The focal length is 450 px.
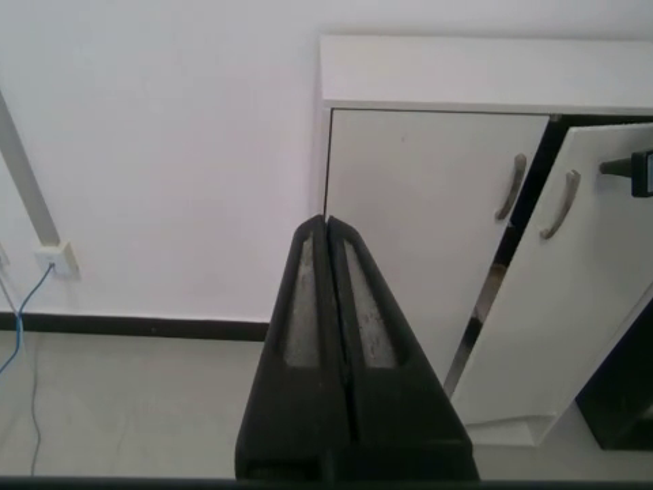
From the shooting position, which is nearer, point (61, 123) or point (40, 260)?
point (61, 123)

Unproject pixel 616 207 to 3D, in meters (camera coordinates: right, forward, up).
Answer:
(0.344, 0.562, 0.044)

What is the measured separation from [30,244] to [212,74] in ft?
1.85

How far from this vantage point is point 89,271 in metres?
0.96

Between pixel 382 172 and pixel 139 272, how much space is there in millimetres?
681

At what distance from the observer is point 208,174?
820 millimetres

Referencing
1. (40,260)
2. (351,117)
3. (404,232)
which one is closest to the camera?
(351,117)

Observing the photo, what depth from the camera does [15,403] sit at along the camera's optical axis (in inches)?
37.33

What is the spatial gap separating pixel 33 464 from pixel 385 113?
964 millimetres

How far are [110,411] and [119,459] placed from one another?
112 millimetres

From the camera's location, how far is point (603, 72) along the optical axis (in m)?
0.57

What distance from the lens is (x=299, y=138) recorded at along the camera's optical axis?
2.562 feet

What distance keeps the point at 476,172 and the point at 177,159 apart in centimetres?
52.3

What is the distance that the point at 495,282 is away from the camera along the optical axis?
661mm

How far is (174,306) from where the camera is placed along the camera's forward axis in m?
1.05

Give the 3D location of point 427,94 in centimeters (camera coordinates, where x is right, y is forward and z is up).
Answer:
(10.5, 48.4, 15.8)

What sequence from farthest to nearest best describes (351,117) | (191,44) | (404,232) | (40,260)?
(40,260) → (191,44) → (404,232) → (351,117)

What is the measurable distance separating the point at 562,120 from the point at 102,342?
3.472 feet

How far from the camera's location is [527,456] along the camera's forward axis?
3.174 feet

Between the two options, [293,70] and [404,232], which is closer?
[404,232]

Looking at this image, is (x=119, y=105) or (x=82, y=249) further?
(x=82, y=249)

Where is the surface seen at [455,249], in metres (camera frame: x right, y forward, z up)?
(0.166, 0.603, -0.006)

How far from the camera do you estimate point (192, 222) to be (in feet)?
2.92
